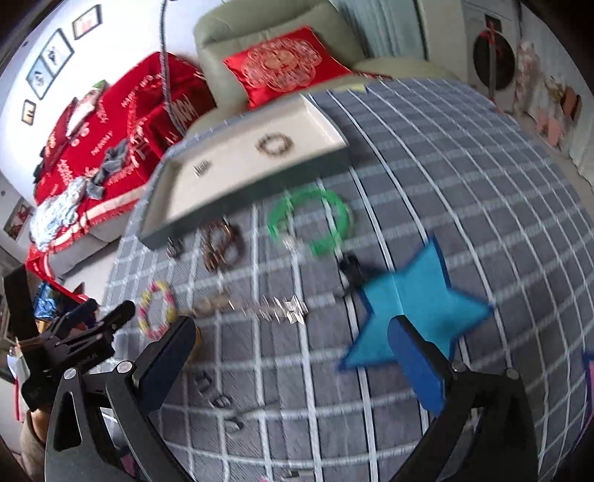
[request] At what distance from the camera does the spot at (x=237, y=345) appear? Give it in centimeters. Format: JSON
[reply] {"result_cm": 18.0}
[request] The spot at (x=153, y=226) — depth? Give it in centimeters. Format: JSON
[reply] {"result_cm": 29.6}
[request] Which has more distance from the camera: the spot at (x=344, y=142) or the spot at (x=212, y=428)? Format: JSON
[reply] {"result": "spot at (x=344, y=142)"}
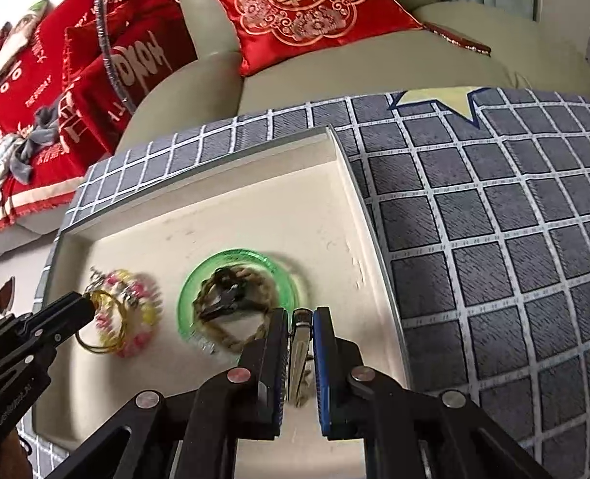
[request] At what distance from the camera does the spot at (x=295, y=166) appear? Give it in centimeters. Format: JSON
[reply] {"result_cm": 22.5}
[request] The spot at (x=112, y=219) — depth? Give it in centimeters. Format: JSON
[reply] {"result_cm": 24.5}
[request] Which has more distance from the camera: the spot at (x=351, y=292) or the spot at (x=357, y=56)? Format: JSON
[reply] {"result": "spot at (x=357, y=56)"}
